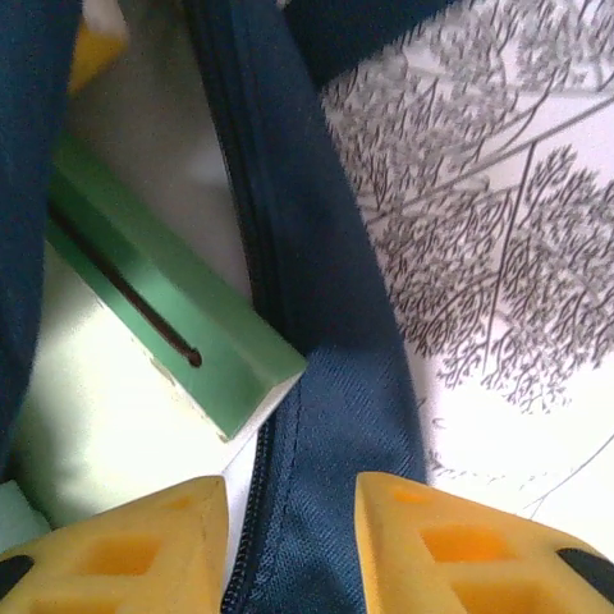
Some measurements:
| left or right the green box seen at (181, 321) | Left. |
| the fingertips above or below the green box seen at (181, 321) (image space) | Below. |
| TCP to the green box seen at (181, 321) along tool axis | 2.7 cm. |
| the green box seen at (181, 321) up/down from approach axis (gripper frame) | Up by 2.3 cm. |
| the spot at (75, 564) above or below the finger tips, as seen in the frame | Below. |
